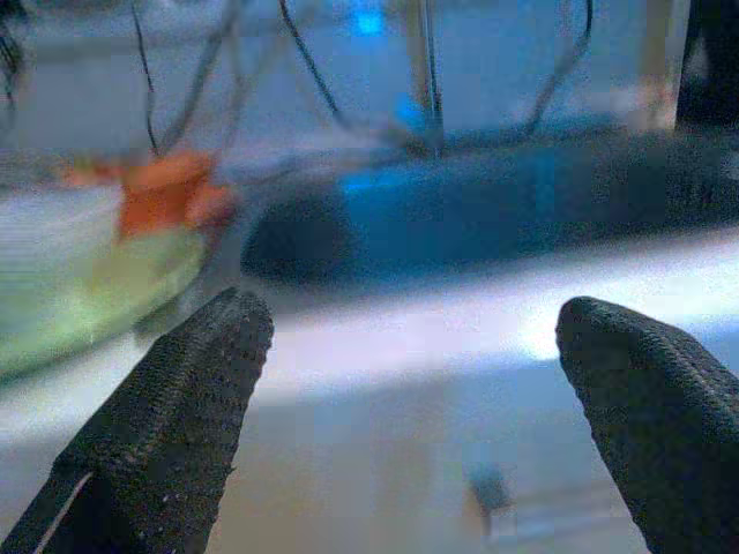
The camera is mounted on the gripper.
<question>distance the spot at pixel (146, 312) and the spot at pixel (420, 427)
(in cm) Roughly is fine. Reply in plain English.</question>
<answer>Going straight from the spot at pixel (146, 312) to the spot at pixel (420, 427) covers 18 centimetres.</answer>
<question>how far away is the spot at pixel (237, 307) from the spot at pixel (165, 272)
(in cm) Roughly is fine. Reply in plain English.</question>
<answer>The distance separating the spot at pixel (165, 272) and the spot at pixel (237, 307) is roughly 27 centimetres.</answer>
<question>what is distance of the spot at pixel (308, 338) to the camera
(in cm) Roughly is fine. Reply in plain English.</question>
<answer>The distance from the camera to the spot at pixel (308, 338) is 24 centimetres.</answer>
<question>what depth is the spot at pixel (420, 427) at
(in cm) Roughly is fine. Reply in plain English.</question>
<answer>The spot at pixel (420, 427) has a depth from the camera of 21 centimetres.</answer>
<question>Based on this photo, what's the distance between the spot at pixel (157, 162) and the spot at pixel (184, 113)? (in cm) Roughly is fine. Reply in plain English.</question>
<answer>Going straight from the spot at pixel (157, 162) to the spot at pixel (184, 113) covers 10 centimetres.</answer>
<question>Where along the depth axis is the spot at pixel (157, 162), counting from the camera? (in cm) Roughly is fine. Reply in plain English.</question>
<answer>Measured from the camera, the spot at pixel (157, 162) is 56 centimetres away.</answer>
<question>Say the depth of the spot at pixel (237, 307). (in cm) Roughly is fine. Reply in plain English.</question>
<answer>From where the picture was taken, the spot at pixel (237, 307) is about 9 centimetres away.</answer>
